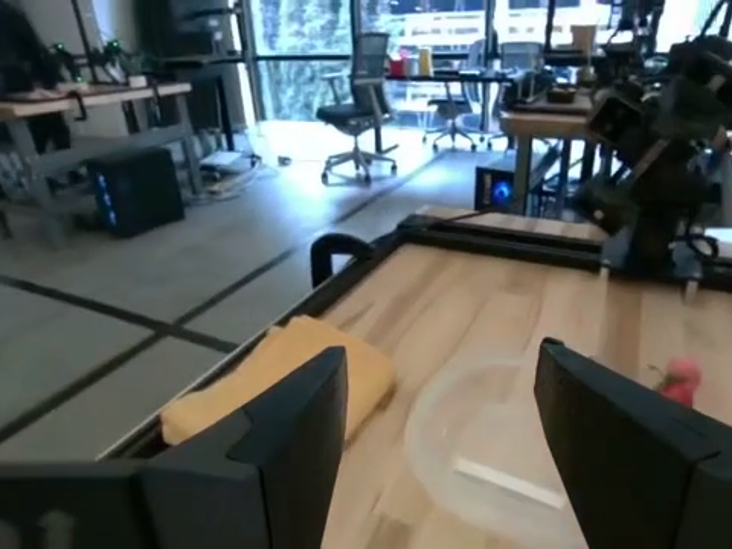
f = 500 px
### Distance from camera: which is greater, pixel 568,153 or the tupperware? Tell me briefly. Write missing for anything that's not in the picture.
I'd go with pixel 568,153.

